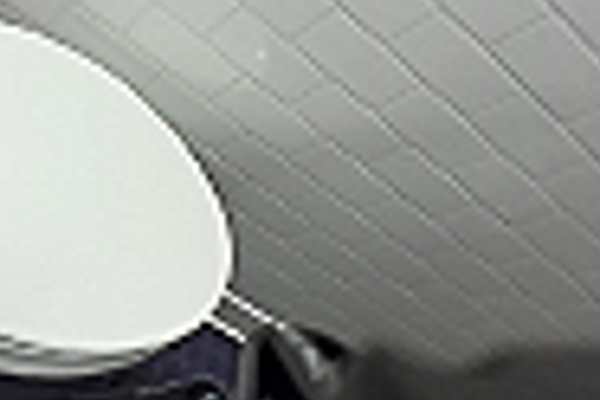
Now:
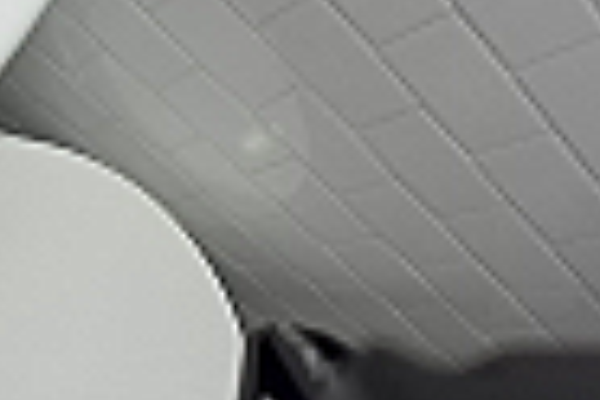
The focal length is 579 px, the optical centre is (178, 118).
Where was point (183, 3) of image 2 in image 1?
out of view
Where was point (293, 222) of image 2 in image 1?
[252, 84]
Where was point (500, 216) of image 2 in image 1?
[436, 26]
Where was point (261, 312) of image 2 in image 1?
[239, 204]
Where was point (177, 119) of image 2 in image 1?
out of view
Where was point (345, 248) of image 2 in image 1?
[304, 103]
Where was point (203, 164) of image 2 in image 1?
[159, 36]
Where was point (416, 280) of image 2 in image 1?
[375, 125]
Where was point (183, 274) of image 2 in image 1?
[154, 147]
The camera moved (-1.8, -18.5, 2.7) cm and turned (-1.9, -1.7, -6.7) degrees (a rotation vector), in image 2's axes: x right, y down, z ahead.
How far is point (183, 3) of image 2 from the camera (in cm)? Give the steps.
In image 1: out of view, so can't triangulate
Estimated depth ≈ 54.2 cm
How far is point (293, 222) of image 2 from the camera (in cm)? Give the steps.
In image 1: (252, 84)
Lens distortion: small
Without the rotation = (252, 84) rotated by (1.9, 1.7, 6.7) degrees = (274, 74)
Parallax in y = 74 - 222 = -148 px
Pixels from centre = 74 - 118 = -44 px
Depth = (focal length · move down - pixels from centre · move ahead) / parallax = (579 · (-18.5) - (-44) · 2.7) / (-148) = (-10711.5 - (-118.8)) / (-148) = -10592.7 / (-148) = 71.6 cm
